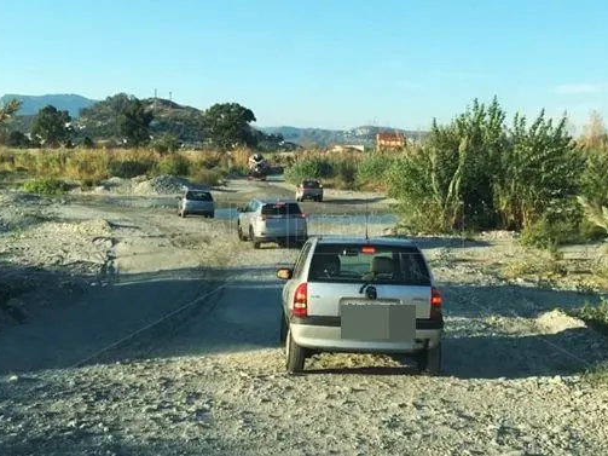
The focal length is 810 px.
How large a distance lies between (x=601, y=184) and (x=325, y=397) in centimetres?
1864

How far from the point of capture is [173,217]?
38.6 meters

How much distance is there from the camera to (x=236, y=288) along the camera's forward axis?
16.9m

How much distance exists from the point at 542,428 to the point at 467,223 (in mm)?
23612

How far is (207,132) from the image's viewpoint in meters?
66.9

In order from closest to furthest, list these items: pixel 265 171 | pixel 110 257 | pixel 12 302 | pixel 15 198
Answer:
pixel 12 302 < pixel 110 257 < pixel 15 198 < pixel 265 171

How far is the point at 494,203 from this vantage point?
30.1 m

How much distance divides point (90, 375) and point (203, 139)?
200 feet

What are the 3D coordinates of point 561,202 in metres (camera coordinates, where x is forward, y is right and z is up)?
(28.08, 9.01, 0.89)

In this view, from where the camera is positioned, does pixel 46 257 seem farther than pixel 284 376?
Yes

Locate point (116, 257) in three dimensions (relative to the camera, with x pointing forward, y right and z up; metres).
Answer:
(21.67, -4.96, -0.77)

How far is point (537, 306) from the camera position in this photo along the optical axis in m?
14.8

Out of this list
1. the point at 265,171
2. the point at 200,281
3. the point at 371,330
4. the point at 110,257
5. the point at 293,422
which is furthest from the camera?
the point at 265,171

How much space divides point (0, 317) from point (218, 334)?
3.09 metres

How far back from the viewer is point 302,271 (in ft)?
31.0

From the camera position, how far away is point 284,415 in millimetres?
7558

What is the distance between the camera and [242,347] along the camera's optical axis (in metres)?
11.1

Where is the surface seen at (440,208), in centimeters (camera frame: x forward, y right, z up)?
(2975, 504, 71)

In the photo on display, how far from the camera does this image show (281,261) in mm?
21613

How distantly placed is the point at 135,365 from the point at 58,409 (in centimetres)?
231

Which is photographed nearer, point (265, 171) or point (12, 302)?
point (12, 302)

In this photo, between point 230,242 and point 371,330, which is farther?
point 230,242

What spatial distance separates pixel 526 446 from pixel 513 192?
23484 mm
